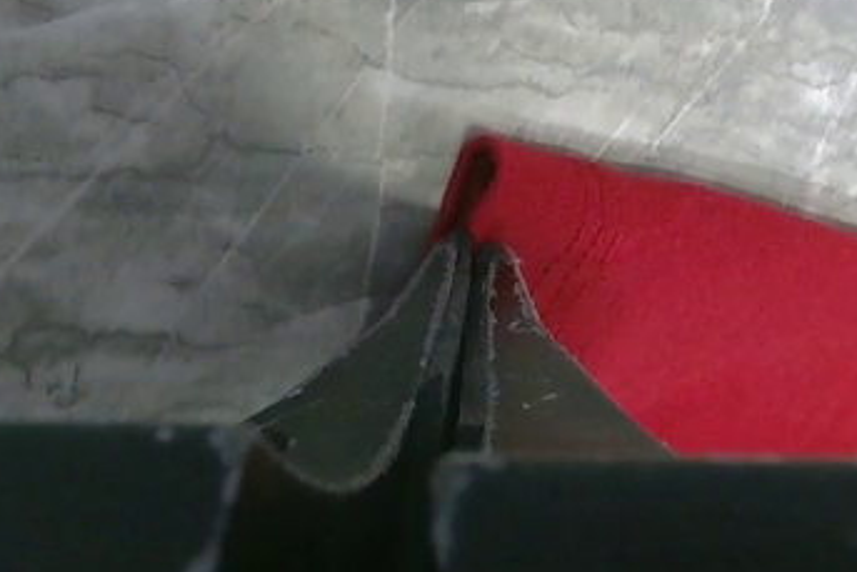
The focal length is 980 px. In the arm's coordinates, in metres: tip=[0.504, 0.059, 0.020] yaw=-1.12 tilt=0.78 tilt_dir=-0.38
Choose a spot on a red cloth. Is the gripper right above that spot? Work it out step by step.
Red cloth: at (750, 328)
Going straight down, the gripper lands at: (457, 250)
Gap right in the image ≈ 0.073 m
Gap up in the image ≈ -0.041 m
Image right, in the arm's axes = (cos(yaw), sin(yaw)) = (cos(-1.12), sin(-1.12)) = (0.436, -0.900)
Image up, in the arm's axes = (-sin(yaw), cos(yaw)) = (0.900, 0.436)
Move = gap right × image right + gap up × image up = 0.073 × (0.436, -0.900) + (-0.041) × (0.900, 0.436) = (-0.005, -0.084) m
Goal = tip + move = (0.504, 0.059) + (-0.005, -0.084) = (0.499, -0.025) m
Length of the move = √((-0.005)² + (-0.084)²) = 0.084 m
Lined up (within 0.02 m)? 0.084 ≥ 0.02, so no
